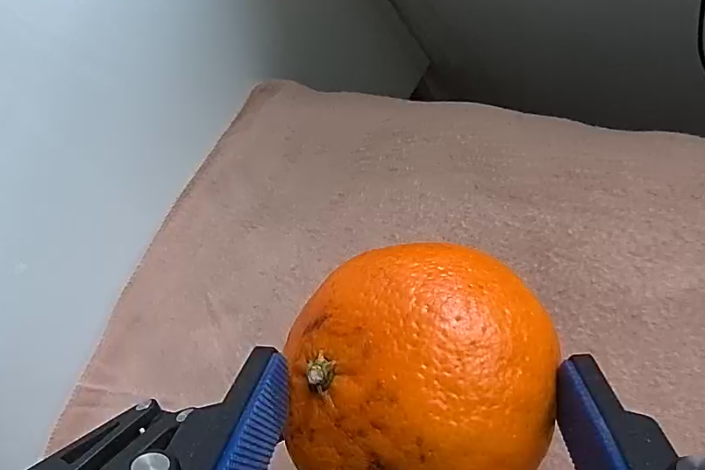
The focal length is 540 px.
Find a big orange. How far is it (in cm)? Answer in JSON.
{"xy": [424, 357], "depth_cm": 10.1}
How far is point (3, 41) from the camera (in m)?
0.215
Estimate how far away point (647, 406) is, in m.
0.154
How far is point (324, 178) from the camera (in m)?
0.279
